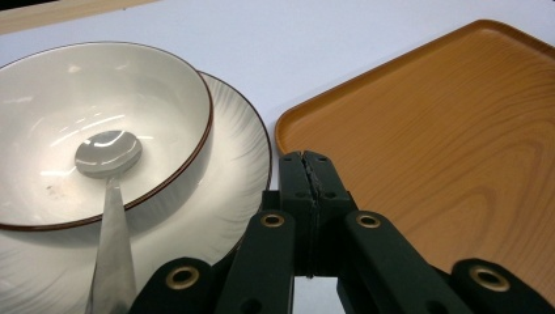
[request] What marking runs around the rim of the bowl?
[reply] A thin dark brown line runs around the rim of the bowl.
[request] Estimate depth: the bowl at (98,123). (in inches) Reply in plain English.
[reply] The distance from the camera to the bowl at (98,123) is 7.0 inches.
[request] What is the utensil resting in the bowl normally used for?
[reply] It is a spoon, normally used for eating or stirring food.
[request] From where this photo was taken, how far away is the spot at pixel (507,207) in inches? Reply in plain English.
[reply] The distance from the camera to the spot at pixel (507,207) is 8.3 inches.
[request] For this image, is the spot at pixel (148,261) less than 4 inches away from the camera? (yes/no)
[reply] No
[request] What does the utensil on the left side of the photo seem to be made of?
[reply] Shiny metal, probably stainless steel
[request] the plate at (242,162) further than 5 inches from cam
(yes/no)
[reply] Yes
